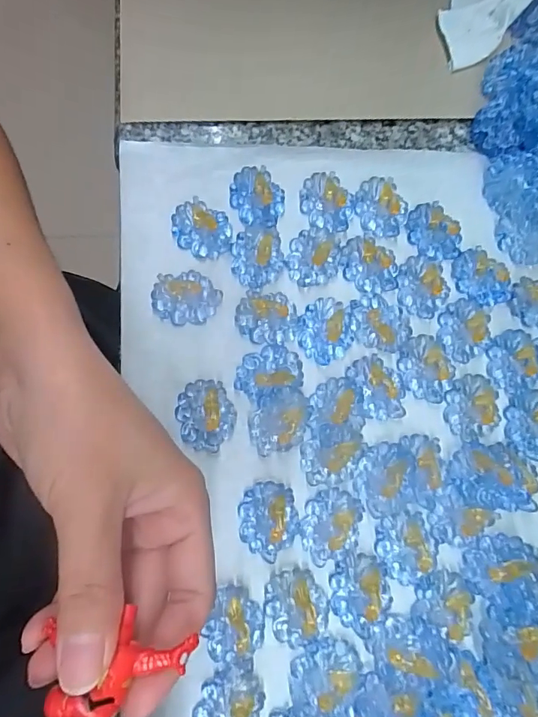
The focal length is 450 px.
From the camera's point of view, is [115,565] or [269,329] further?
[269,329]

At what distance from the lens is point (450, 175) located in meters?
0.275

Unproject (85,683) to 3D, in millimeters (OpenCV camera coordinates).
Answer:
(-53, 93, 129)

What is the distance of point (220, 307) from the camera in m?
0.255

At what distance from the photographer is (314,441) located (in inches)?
9.57

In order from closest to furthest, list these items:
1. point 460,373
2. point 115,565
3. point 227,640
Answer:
point 115,565 < point 227,640 < point 460,373

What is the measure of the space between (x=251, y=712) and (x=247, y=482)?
10.4cm

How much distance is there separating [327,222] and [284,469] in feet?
0.479

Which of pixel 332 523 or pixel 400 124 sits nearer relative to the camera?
pixel 332 523

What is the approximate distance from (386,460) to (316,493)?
0.041m

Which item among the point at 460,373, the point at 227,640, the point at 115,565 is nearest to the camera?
the point at 115,565

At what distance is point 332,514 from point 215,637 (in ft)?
0.272

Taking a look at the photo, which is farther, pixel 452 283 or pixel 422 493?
pixel 452 283

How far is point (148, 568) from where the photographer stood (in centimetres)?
16.8

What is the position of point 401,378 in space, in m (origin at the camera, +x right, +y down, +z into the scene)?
(0.076, 0.011, 0.256)

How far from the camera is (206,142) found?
0.269 m

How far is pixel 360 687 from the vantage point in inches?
8.64

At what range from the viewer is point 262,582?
23.1 cm

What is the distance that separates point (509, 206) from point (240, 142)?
0.551ft

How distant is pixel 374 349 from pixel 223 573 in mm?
145

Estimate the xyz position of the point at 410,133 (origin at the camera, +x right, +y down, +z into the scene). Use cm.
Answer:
(8.8, -14.1, 27.8)

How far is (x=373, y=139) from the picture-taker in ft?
0.914

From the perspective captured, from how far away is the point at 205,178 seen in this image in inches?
10.52
